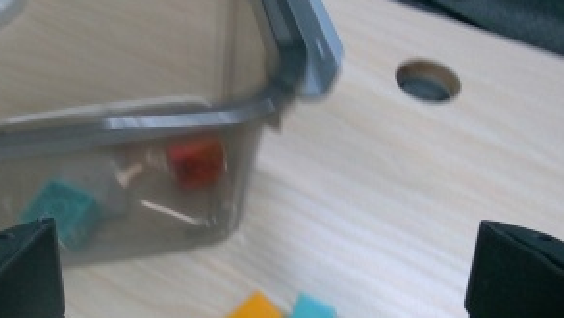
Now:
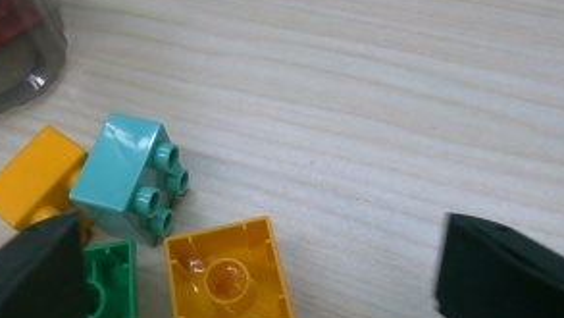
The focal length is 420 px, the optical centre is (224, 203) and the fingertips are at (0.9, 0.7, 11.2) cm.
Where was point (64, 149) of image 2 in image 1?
[269, 312]
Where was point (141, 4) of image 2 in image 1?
[295, 180]
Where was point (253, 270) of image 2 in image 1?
out of view
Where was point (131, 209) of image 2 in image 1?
out of view
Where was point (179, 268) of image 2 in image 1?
out of view
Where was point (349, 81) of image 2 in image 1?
[441, 283]
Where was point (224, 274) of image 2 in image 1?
out of view
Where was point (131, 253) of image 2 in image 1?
out of view
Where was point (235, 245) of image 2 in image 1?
out of view
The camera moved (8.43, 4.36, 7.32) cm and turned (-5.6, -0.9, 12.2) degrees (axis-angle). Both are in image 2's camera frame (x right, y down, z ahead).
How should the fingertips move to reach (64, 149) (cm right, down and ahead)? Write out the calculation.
Match in image 1: (269, 312)
Lens distortion: small
Without the rotation = (269, 312) rotated by (5.6, 0.9, -12.2) degrees = (292, 257)
Shift in x = 292 - 64 = 228 px
Pixels from centre = 292 - 224 = 68 px
Depth = (focal length · move right - pixels from centre · move ahead) / shift = (420 · 8.43 - 68 · 7.32) / 228 = (3540.6 - 497.76) / 228 = 3042.84 / 228 = 13.3 cm
Right of the camera = (x - centre x) · depth / focal length = (64 - 224) · 13.3 / 420 = -5.1 cm
Down from the camera = (y - centre y) · depth / focal length = (149 - 203) · 13.3 / 420 = -1.7 cm
From the fingertips = (right, down, depth) - fingertips = (-5.1, -1.7, 13.3) - (0.9, 0.7, 11.2) = (-6.0, -2.4, 2.1) cm
Between the fingers? no
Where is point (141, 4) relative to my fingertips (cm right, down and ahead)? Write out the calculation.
Match in image 1: (295, 180)
Lens distortion: small
Without the rotation = (295, 180) rotated by (5.6, 0.9, -12.2) degrees = (292, 123)
Shift in x = 292 - 141 = 151 px
Pixels from centre = 292 - 224 = 68 px
Depth = (focal length · move right - pixels from centre · move ahead) / shift = (420 · 8.43 - 68 · 7.32) / 151 = (3540.6 - 497.76) / 151 = 3042.84 / 151 = 20.2 cm
Right of the camera = (x - centre x) · depth / focal length = (141 - 224) · 20.2 / 420 = -4.0 cm
Down from the camera = (y - centre y) · depth / focal length = (4 - 203) · 20.2 / 420 = -9.6 cm
From the fingertips = (right, down, depth) - fingertips = (-4.0, -9.6, 20.2) - (0.9, 0.7, 11.2) = (-4.9, -10.3, 9.0) cm
Between the fingers? no
